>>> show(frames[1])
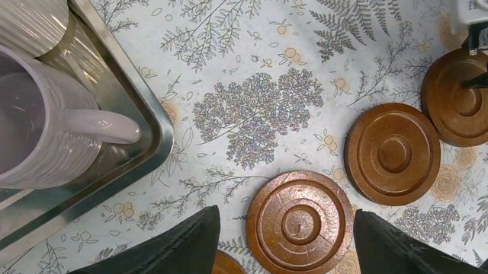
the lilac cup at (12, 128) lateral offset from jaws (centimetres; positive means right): -23.2
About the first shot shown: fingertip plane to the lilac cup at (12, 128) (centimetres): 12.4
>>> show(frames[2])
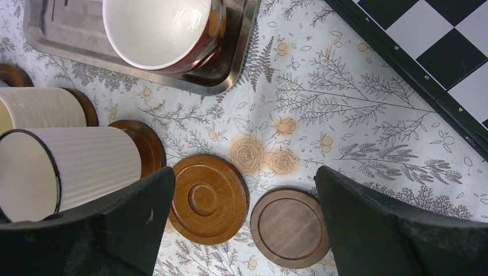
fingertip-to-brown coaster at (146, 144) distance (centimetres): 20.3
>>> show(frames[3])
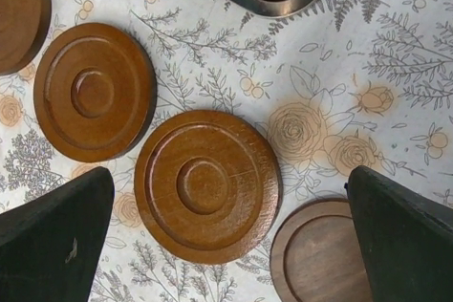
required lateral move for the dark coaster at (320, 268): right
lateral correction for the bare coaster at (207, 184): left
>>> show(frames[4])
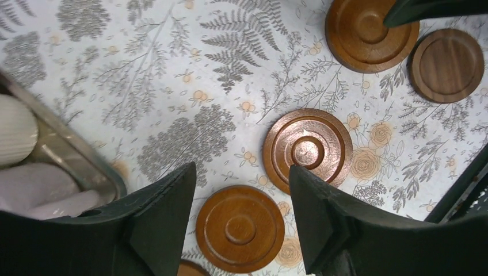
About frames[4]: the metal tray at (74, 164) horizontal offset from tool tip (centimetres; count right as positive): -20.9
